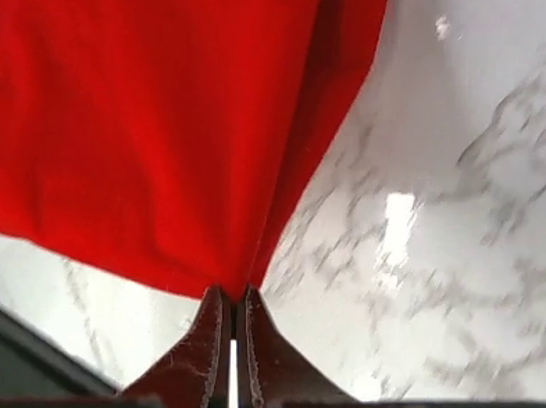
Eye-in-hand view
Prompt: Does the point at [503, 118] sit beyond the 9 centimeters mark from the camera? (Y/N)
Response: Y

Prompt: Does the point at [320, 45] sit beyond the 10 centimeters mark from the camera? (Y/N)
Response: Y

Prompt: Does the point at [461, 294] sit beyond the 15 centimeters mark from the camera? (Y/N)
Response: Y

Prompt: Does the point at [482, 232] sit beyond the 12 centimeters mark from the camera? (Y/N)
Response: Y

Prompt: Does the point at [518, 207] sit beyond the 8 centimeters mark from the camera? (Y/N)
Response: Y

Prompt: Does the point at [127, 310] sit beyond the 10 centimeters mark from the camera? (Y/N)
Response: Y

